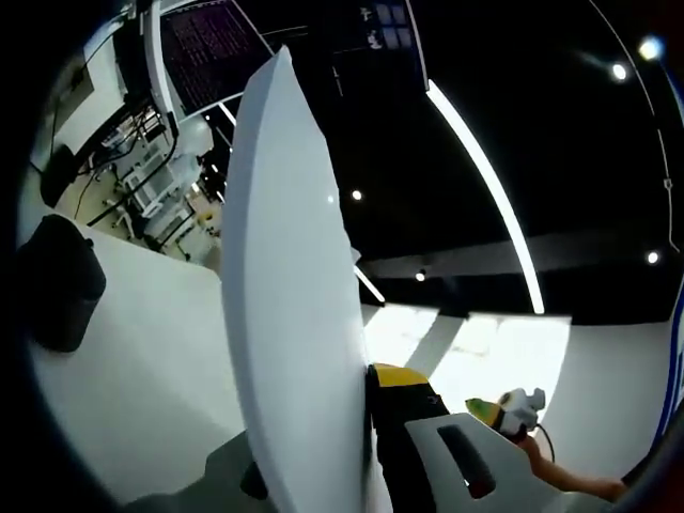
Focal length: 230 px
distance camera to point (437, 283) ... 3.57 m
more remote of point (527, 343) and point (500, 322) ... Point (500, 322)
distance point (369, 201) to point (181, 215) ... 2.96 m
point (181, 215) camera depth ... 2.60 m
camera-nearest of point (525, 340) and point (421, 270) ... Point (525, 340)
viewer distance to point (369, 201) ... 3.29 m
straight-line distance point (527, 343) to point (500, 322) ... 0.64 m
